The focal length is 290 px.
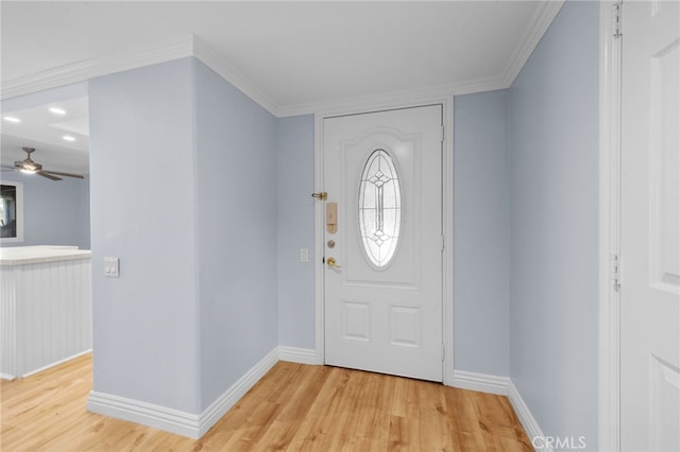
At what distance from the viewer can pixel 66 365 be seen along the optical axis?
261cm

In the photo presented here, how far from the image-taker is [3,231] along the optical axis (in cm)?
525

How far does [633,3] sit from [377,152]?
5.41 feet

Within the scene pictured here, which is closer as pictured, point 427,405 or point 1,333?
point 427,405

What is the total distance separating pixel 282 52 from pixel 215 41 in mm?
391

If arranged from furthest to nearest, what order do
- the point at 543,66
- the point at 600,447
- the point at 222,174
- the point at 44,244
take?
1. the point at 44,244
2. the point at 222,174
3. the point at 543,66
4. the point at 600,447

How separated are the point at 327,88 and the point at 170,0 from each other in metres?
1.16

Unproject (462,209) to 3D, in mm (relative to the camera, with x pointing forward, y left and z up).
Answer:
(2227, -930, 125)

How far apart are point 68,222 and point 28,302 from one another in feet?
16.3

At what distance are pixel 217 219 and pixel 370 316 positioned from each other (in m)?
1.45

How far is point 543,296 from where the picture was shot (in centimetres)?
154

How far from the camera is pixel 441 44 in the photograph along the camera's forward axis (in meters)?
1.75

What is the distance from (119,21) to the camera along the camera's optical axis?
1.54m

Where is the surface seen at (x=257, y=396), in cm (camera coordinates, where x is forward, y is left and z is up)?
(216, 61, -125)

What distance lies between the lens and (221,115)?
1.97 meters

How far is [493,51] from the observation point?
1.82 meters

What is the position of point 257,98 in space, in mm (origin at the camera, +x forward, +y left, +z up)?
(2367, 664, 1032)

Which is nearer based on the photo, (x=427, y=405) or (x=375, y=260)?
(x=427, y=405)

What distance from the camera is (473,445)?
1667 millimetres

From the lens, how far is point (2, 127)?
331 cm

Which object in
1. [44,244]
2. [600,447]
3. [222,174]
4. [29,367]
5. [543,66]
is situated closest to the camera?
[600,447]

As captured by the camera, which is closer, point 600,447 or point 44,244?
point 600,447

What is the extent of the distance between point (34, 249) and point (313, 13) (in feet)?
13.0
